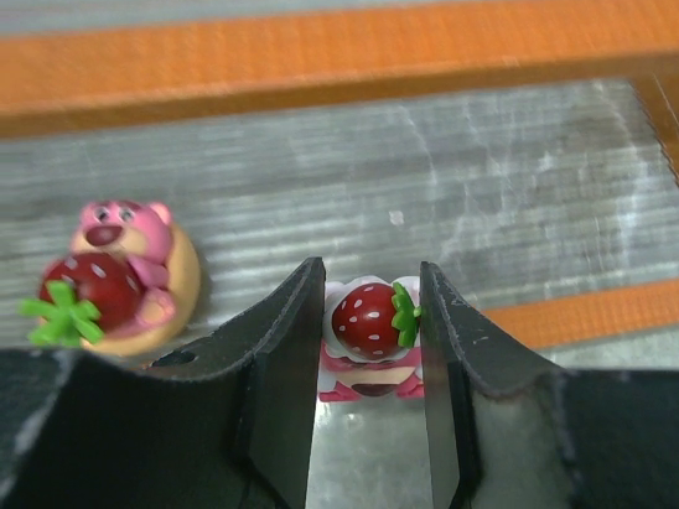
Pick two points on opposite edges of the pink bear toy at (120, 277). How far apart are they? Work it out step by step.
Actual span ≈ 5.8 cm
Edges: (45, 270), (200, 286)
Apparent span = sqrt((200 - 45)^2 + (286 - 270)^2) = 156 px
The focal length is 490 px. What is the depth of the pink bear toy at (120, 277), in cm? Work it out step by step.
Distance from the camera = focal length * actual span / apparent span = 490 * 5.8 / 156 = 18.2 cm
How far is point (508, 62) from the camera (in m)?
0.101
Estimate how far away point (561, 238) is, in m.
0.258
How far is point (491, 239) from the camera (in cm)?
25.6
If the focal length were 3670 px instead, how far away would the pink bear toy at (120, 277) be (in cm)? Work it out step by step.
Distance from the camera = focal length * actual span / apparent span = 3670 * 5.8 / 156 = 136.4 cm
